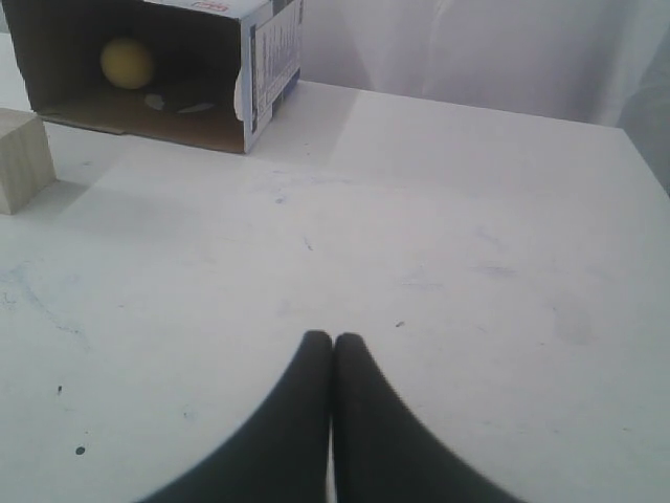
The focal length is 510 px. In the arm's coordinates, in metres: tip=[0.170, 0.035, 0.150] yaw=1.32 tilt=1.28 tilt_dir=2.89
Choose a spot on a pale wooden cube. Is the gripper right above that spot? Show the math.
Pale wooden cube: at (22, 157)
Going straight down, the gripper lands: below the image
Offset right in the image ~ -0.246 m
Offset up in the image ~ 0.295 m
Image right, in the arm's axes = (cos(yaw), sin(yaw)) = (cos(1.32), sin(1.32)) = (0.248, 0.969)
Image up, in the arm's axes = (-sin(yaw), cos(yaw)) = (-0.969, 0.248)
Move = offset right * image right + offset up * image up = -0.246 * (0.248, 0.969) + 0.295 * (-0.969, 0.248) = (-0.347, -0.165) m
Goal = tip + move = (0.170, 0.035) + (-0.347, -0.165) = (-0.177, -0.130) m
Length of the move = sqrt((-0.347)**2 + (-0.165)**2) = 0.384 m
Lined up (within 0.02 m)? 0.384 >= 0.02, so no
